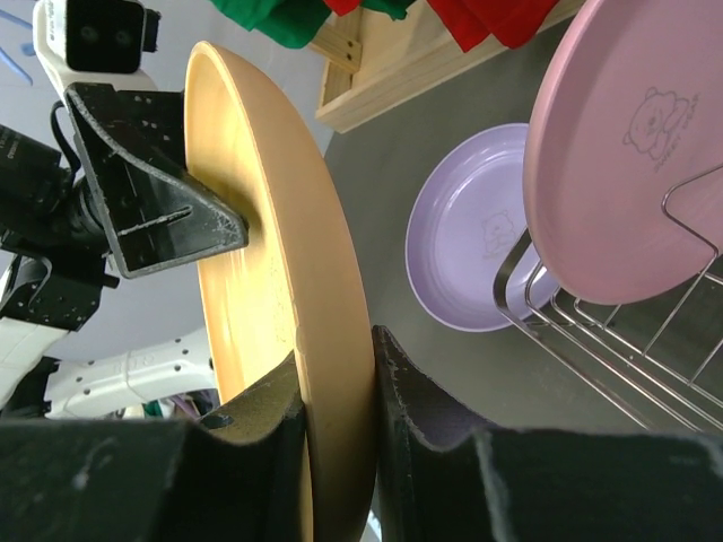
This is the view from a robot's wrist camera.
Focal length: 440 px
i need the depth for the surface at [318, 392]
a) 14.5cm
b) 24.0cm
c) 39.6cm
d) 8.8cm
d

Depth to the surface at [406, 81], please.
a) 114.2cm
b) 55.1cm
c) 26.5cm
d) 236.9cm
b

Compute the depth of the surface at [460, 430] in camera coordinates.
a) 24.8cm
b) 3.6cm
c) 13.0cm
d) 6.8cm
d

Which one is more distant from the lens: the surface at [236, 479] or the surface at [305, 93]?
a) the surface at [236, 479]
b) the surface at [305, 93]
b

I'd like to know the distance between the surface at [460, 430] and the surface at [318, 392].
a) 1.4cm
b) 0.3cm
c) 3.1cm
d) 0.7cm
c

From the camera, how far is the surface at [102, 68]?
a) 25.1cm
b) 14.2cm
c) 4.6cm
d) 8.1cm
a

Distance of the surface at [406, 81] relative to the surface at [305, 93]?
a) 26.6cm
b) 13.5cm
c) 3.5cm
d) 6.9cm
a

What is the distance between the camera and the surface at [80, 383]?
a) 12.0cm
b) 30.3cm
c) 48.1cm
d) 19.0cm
c

